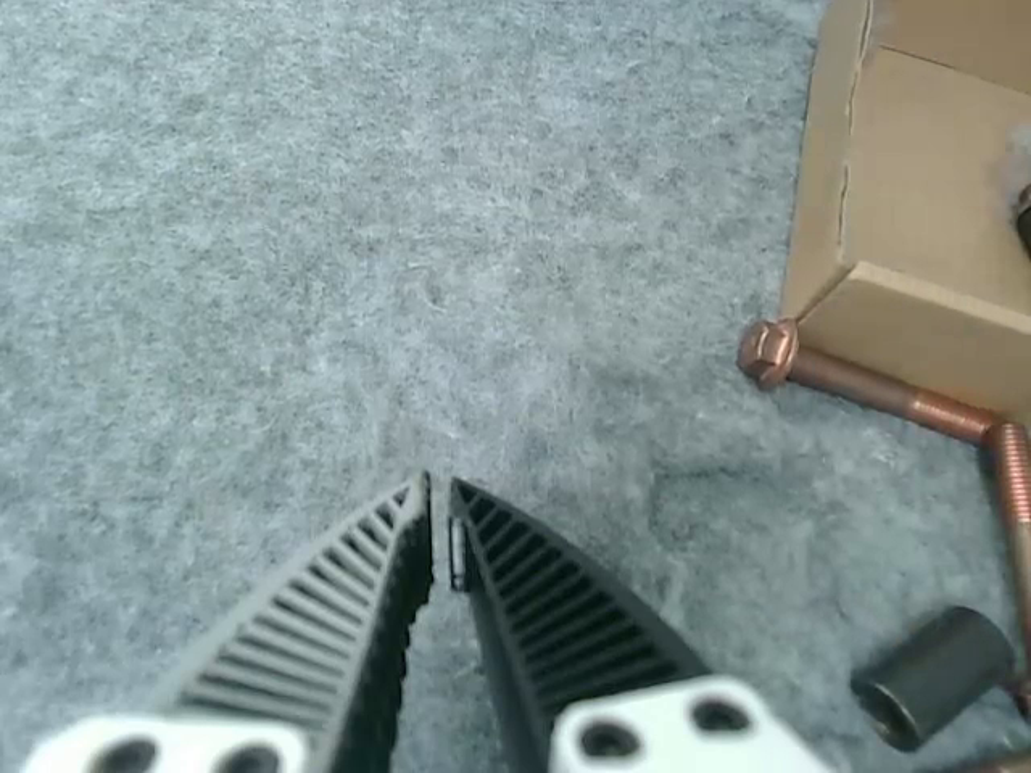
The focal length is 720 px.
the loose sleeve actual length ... 3.6 centimetres
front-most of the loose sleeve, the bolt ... the loose sleeve
